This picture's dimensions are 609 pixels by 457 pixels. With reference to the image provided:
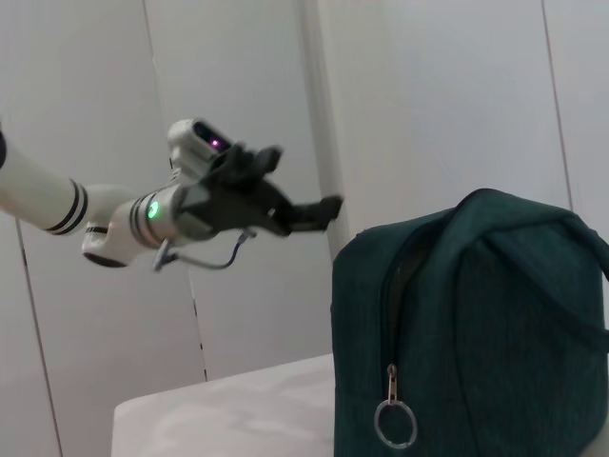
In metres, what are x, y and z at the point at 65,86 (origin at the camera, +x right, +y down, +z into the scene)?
(-0.506, -0.296, 1.196)

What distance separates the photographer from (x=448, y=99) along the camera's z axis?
0.849 m

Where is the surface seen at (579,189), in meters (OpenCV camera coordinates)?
(0.303, -0.045, 0.655)

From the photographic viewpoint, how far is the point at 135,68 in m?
1.228

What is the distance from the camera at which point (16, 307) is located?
44.97 inches

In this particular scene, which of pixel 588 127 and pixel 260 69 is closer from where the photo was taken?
pixel 588 127

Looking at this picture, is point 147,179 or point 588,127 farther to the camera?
point 147,179

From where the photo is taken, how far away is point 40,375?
1146 mm

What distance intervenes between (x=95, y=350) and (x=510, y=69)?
925mm

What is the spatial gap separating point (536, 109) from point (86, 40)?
3.055ft

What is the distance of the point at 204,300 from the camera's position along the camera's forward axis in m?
1.215

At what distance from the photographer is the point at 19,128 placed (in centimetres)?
117.5

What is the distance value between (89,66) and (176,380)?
2.219 feet

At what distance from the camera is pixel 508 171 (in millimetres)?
759

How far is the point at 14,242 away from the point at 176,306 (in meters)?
0.337

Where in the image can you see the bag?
(476, 315)

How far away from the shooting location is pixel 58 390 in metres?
1.151
